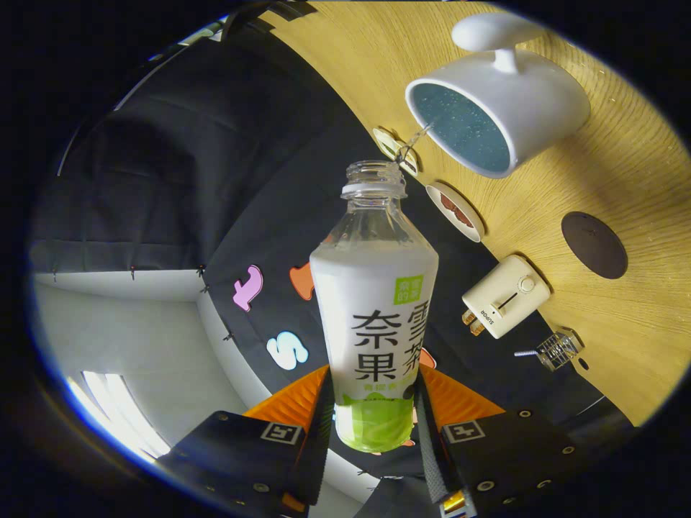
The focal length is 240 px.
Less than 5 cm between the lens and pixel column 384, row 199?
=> No
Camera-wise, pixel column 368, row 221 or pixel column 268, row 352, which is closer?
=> pixel column 368, row 221
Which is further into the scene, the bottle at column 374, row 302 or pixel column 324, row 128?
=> pixel column 324, row 128
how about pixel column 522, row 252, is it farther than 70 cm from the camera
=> No
